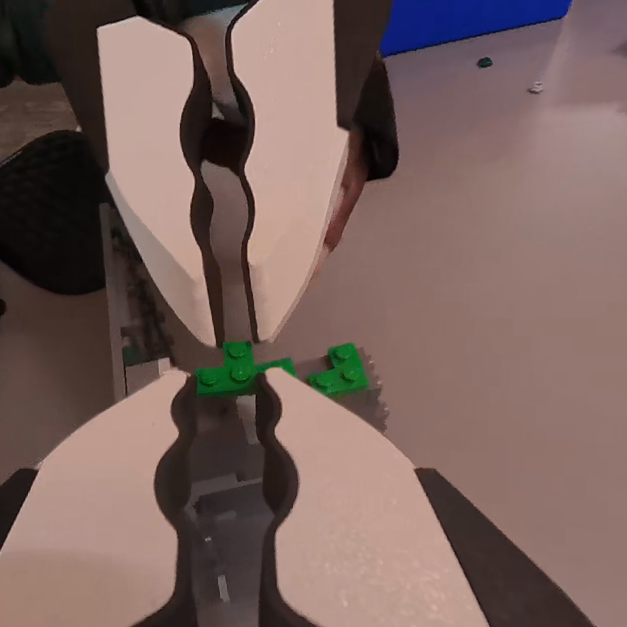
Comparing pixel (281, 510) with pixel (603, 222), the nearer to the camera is pixel (281, 510).
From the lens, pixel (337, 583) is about 2.8 in away.
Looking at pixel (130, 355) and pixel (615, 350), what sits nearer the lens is pixel (130, 355).
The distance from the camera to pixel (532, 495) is 10.0 in.
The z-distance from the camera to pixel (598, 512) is 9.8 in.
